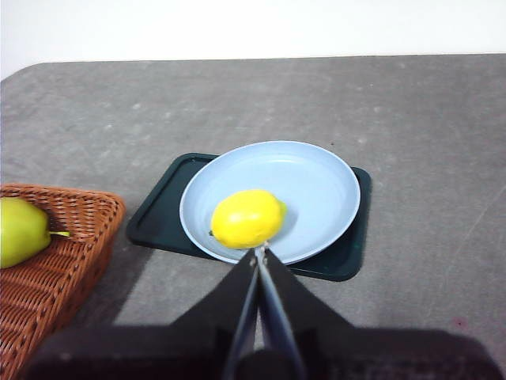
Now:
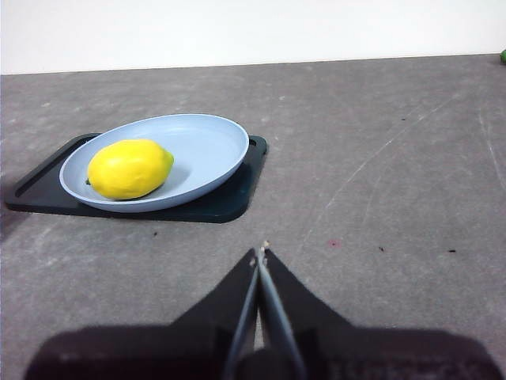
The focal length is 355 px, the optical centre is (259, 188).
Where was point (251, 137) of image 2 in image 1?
[354, 170]
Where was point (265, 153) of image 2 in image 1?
[369, 190]
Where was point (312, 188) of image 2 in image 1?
[428, 244]
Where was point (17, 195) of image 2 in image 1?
[138, 227]
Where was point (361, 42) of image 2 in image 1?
[464, 35]
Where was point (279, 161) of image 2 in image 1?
[386, 202]
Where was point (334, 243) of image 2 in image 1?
[459, 322]
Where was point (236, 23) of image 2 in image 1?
[324, 13]
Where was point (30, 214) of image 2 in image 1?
[153, 250]
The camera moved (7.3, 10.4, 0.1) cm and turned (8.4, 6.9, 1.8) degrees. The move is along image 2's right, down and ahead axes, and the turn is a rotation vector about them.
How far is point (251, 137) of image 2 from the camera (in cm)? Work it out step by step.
Same point in image 1: (354, 170)
Lens distortion: small
With the camera's turn undone = (354, 170) rotated by (-8.4, -6.9, -1.8) degrees = (310, 220)
Parallax in y = 220 − 137 = 83 px
Pixels from centre = 220 − 188 = 32 px
Depth = (focal length × move down − pixels from centre × move ahead) / parallax = (355 × 10.4 − 32 × 0.1) / 83 = (3692 − 3.2) / 83 = 3688.8 / 83 = 44.4 cm
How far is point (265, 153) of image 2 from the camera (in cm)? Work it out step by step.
Same point in image 1: (369, 190)
Lens distortion: small
With the camera's turn undone = (369, 190) rotated by (-8.4, -6.9, -1.8) degrees = (325, 239)
Parallax in y = 239 − 153 = 86 px
Pixels from centre = 239 − 188 = 51 px
Depth = (focal length × move down − pixels from centre × move ahead) / parallax = (355 × 10.4 − 51 × 0.1) / 86 = (3692 − 5.1) / 86 = 3686.9 / 86 = 42.9 cm
